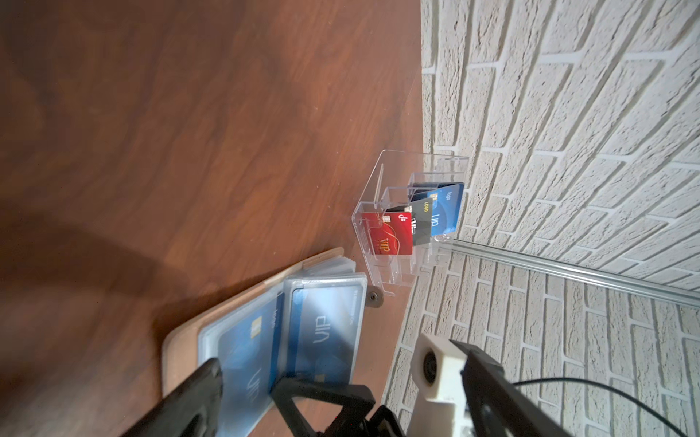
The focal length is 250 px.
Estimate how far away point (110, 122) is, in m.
0.080
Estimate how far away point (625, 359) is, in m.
0.649
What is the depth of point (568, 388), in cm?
64.9
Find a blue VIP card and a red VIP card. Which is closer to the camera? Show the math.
Blue VIP card: at (326, 308), depth: about 18.2 cm
Red VIP card: at (387, 226), depth: about 28.5 cm
Depths: 18.2 < 28.5
Closer to the camera: blue VIP card
